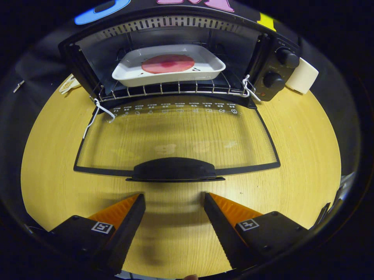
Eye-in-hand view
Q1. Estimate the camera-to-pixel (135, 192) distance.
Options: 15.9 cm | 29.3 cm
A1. 15.9 cm

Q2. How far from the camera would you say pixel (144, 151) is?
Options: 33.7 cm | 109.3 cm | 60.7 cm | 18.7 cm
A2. 18.7 cm

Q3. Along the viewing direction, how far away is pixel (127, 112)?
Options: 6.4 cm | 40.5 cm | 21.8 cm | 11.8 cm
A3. 21.8 cm

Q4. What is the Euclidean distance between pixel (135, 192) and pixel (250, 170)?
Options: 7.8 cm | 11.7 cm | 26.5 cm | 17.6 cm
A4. 17.6 cm

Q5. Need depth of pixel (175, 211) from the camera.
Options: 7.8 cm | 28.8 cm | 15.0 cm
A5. 15.0 cm

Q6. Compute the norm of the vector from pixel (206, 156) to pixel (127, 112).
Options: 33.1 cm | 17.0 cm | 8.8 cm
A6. 17.0 cm

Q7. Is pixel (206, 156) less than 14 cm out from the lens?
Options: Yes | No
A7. No

